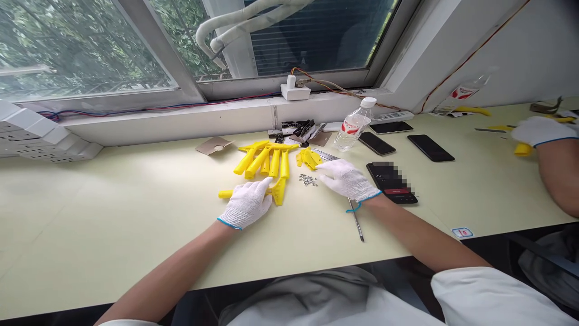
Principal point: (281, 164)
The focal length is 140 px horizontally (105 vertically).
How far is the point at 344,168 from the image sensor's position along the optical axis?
1.155 feet

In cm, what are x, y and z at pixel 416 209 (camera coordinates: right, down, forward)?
(35.6, 15.9, 37.9)

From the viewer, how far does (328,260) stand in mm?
310

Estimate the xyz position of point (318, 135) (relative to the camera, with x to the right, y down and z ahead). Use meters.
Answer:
(0.150, -0.148, 0.578)

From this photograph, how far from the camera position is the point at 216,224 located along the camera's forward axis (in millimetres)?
320

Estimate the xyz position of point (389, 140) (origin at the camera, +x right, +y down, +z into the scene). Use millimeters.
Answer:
(412, -116, 550)

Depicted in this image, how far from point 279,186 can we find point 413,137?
579 millimetres

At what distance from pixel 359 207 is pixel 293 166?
237 mm

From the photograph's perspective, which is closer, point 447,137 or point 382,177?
point 382,177

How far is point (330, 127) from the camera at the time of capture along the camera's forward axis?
58.4 centimetres

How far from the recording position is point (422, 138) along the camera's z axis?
0.552 m

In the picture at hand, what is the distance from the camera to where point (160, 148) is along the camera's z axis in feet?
1.894

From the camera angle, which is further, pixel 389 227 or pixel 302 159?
pixel 302 159

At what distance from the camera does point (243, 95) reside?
1.867ft

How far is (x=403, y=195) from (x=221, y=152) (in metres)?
0.606

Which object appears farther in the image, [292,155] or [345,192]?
[292,155]

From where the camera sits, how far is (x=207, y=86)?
524mm

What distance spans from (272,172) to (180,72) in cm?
50.0

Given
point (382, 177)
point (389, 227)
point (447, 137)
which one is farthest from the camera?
point (447, 137)

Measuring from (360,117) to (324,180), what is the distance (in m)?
0.256

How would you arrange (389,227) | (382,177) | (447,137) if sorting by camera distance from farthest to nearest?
(447,137), (382,177), (389,227)

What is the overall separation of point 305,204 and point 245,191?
16.9 centimetres

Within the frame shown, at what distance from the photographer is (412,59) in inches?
17.69
